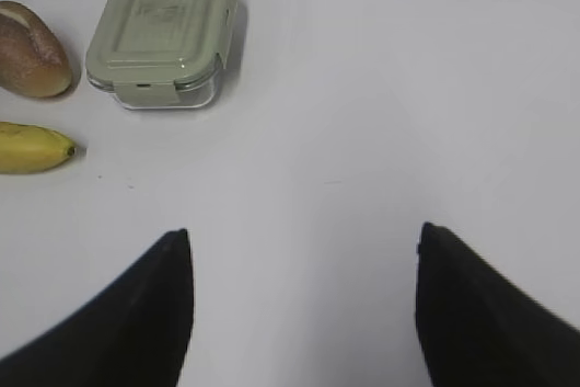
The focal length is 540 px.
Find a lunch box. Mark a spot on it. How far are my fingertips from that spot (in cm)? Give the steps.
Where the fingertips would meet: at (303, 266), depth ≈ 12.1 cm
Lunch box: at (160, 29), depth ≈ 41.8 cm
Forward = object depth − fingertip depth = 41.8 − 12.1 = 29.7 cm
Right of the fingertips ≈ -11.4 cm
Down from the fingertips ≈ -12.2 cm
Straight-line distance = √(forward² + right² + down²) = √(29.7² + (-11.4)² + (-12.2)²) = 34.1 cm
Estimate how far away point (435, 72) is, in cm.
44.6
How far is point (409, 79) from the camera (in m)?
0.444
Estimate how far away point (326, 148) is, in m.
0.412
